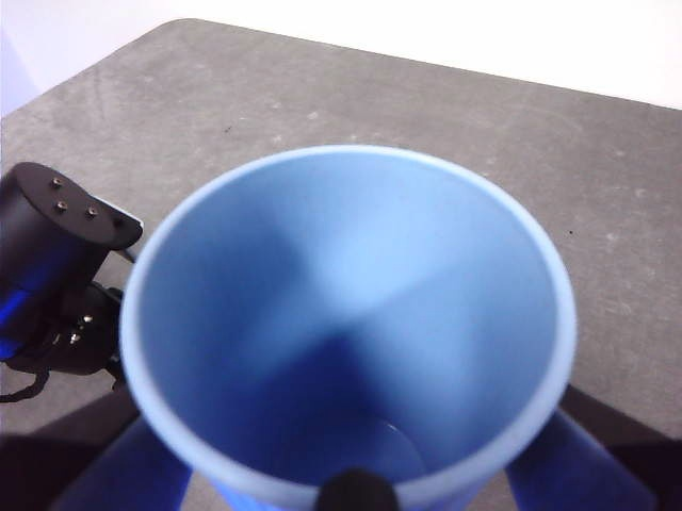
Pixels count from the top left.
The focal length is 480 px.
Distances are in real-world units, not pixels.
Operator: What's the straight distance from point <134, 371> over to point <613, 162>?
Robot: 615 mm.
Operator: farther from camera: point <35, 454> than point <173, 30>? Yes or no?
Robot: No.
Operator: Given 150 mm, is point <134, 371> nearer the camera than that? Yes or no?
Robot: Yes.
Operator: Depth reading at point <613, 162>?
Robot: 568 mm.
